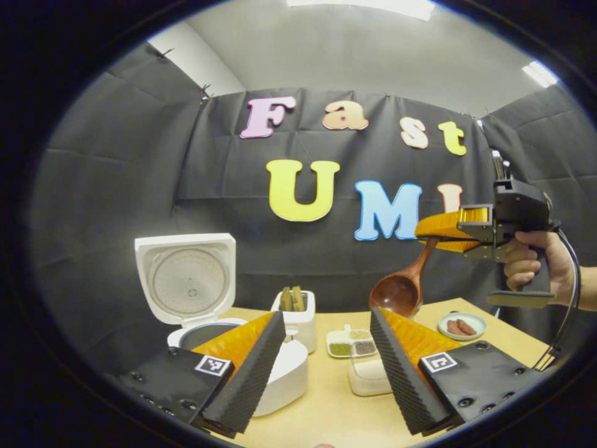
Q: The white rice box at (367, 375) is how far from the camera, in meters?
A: Around 0.369 m.
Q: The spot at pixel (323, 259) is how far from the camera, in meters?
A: Around 0.926 m.
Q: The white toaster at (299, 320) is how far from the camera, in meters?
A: Around 0.512 m.
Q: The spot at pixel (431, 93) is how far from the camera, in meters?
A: Around 1.554 m.
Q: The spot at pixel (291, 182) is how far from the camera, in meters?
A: Around 0.949 m.
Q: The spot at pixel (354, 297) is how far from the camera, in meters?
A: Around 0.905 m.
